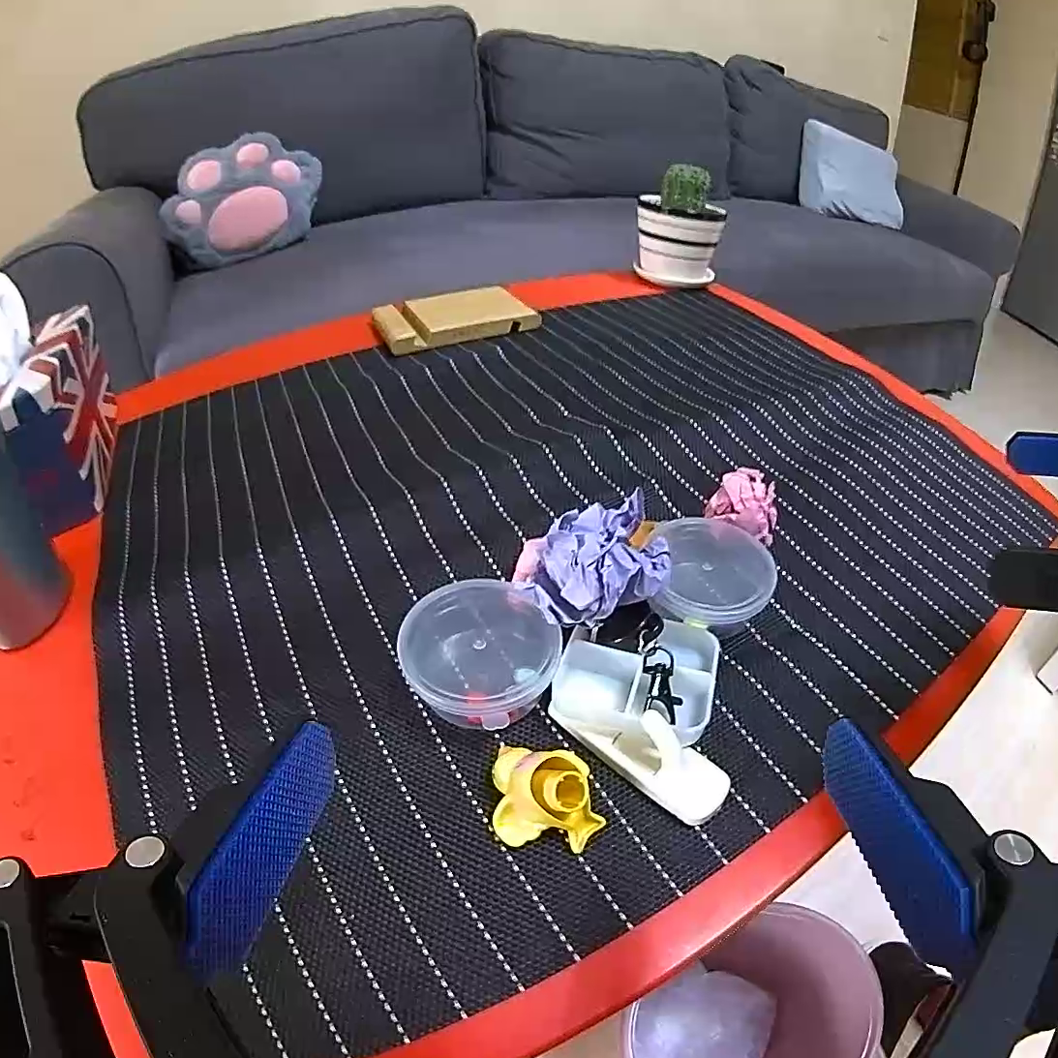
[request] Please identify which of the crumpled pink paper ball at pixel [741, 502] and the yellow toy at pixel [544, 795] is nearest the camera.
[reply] The yellow toy.
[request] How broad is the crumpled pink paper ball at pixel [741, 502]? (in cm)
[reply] 3.1 cm.
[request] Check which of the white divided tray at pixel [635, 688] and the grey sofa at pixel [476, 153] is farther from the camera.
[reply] The grey sofa.
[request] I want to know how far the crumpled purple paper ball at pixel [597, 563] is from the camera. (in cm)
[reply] 20.1 cm.
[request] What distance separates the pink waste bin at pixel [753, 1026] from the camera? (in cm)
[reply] 44.5 cm.
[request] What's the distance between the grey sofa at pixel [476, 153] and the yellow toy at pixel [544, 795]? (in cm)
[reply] 125.2 cm.
